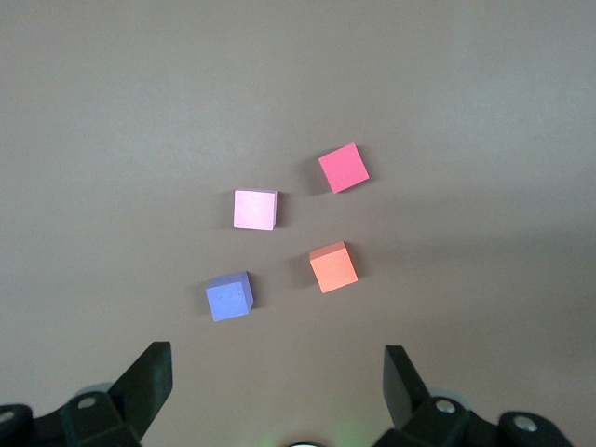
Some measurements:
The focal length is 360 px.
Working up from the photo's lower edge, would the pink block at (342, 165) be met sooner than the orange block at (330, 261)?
No
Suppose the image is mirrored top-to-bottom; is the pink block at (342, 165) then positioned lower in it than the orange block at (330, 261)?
Yes
